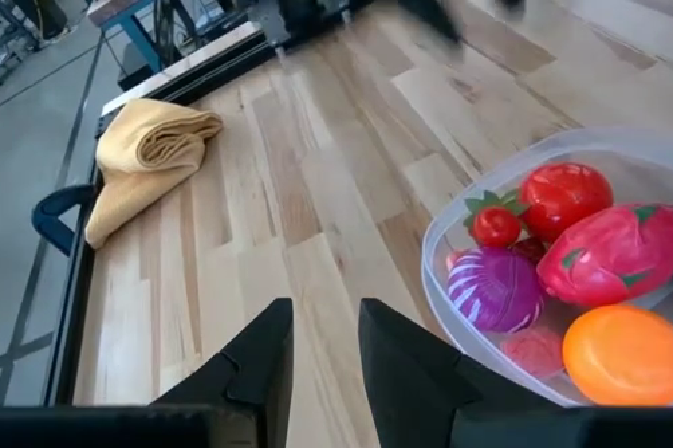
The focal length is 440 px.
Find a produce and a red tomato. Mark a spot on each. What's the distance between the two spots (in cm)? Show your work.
Produce: at (629, 357), depth ≈ 19.2 cm
Red tomato: at (566, 192), depth ≈ 25.5 cm
Difference in the image plane ≈ 8.2 cm
Depth difference = 25.5 − 19.2 = 6.3 cm
Total distance = √(difference in the image plane² + depth difference²) = √(8.2² + 6.3²) = 10.3 cm
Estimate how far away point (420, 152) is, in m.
0.397
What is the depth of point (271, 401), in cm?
6.7
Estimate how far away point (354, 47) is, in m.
0.564
